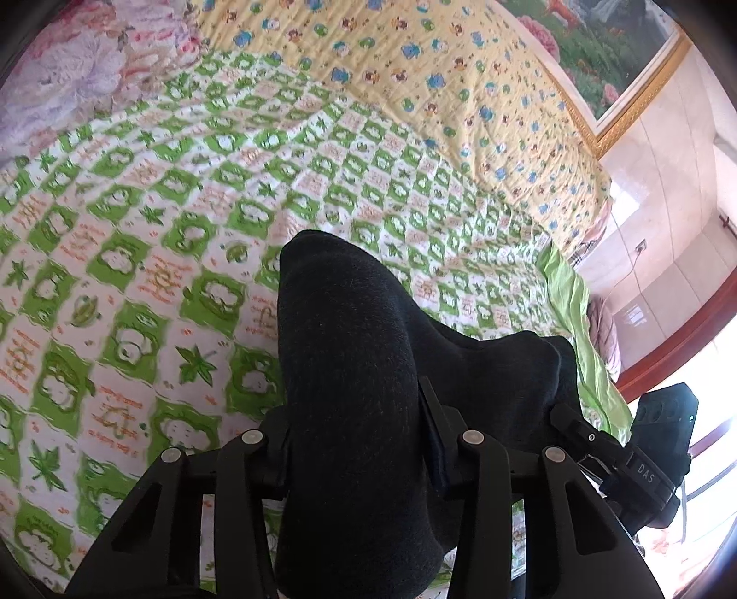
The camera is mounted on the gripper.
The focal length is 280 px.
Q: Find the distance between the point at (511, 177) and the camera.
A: Roughly 56.6 cm
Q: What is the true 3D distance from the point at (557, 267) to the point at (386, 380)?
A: Roughly 80.1 cm
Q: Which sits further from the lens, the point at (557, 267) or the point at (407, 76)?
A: The point at (557, 267)
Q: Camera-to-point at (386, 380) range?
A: Roughly 9.3 cm
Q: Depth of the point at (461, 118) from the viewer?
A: Roughly 44.8 cm
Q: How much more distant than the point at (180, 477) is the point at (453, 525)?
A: Roughly 4.4 cm
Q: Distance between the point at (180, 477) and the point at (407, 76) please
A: Roughly 59.3 cm
